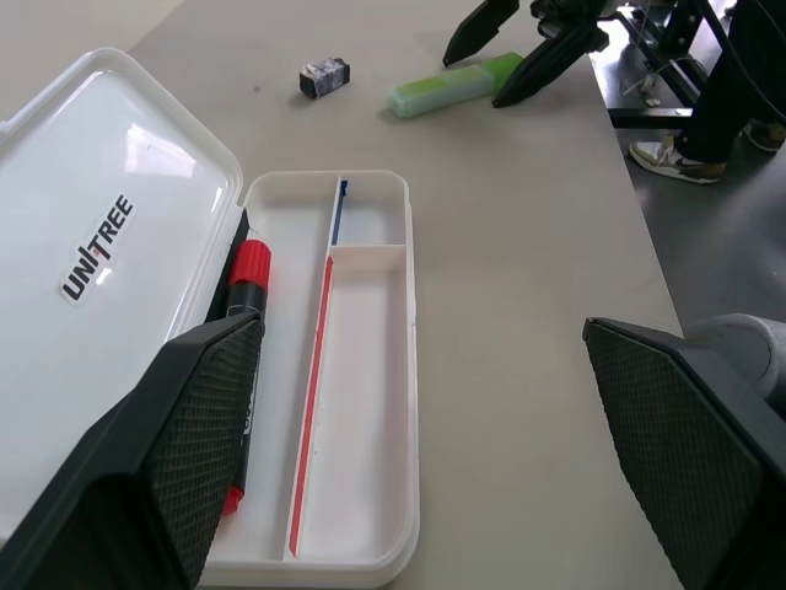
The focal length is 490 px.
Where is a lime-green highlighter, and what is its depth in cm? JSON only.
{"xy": [468, 82], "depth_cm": 32.3}
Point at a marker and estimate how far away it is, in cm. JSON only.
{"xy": [247, 295], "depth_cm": 19.6}
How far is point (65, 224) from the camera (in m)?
0.152
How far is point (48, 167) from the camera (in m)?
0.154
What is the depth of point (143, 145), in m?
0.191
